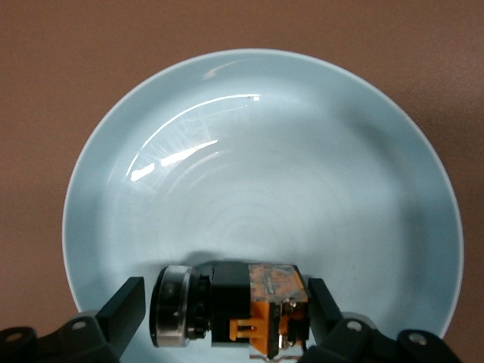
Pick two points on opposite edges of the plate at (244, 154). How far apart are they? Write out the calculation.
Real size ≈ 17.1 cm
Opposite edges: (74, 171), (456, 204)
Apparent size = √((456 − 74)² + (204 − 171)²) = 383 px
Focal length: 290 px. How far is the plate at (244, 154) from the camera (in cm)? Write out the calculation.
Distance = focal length × real size ÷ apparent size = 290 × 17.1 ÷ 383 = 12.9 cm
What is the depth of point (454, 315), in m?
0.146
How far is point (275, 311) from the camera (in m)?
0.118
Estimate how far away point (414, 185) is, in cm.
12.8
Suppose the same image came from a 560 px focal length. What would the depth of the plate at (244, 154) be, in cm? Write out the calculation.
Distance = focal length × real size ÷ apparent size = 560 × 17.1 ÷ 383 = 25.0 cm
